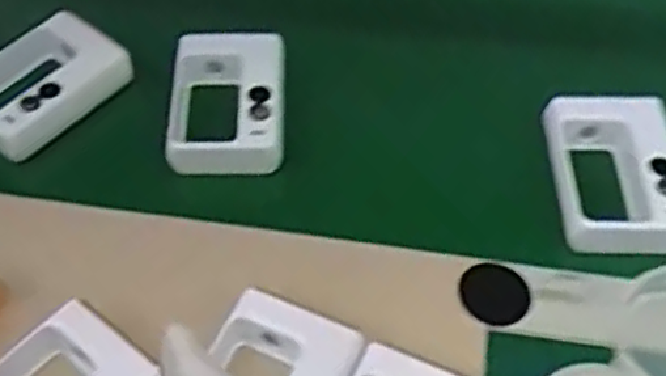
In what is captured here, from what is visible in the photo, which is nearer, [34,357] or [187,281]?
[34,357]

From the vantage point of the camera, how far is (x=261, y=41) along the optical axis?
555 millimetres

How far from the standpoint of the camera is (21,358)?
417mm

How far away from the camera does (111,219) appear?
0.477 meters

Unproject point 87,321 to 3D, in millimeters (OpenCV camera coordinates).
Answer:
(-122, 66, 427)

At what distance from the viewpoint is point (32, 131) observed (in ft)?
1.727

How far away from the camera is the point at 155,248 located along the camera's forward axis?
48.0 centimetres

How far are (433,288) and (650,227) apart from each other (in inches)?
4.70

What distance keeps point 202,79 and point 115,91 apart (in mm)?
57

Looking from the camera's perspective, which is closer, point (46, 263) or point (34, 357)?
point (34, 357)

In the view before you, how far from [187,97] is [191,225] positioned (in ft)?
0.375

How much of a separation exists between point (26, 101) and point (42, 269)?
0.113 m

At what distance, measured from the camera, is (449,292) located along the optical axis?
46.8cm

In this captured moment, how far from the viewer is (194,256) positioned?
488 millimetres

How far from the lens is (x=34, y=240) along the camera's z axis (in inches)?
18.56

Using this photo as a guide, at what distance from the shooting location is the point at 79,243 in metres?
0.471

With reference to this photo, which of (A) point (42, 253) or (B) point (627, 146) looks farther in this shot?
(B) point (627, 146)

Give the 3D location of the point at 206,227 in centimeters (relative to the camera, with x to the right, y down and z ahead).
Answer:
(-7.1, 2.2, 48.8)

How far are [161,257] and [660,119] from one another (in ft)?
0.980

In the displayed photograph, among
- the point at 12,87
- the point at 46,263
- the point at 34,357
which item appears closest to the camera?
the point at 34,357

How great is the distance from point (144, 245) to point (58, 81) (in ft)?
0.454

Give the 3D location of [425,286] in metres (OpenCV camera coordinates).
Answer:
(0.050, 0.053, 0.477)

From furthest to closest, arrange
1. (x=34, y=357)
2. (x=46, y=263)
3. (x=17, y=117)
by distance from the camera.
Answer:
(x=17, y=117), (x=46, y=263), (x=34, y=357)
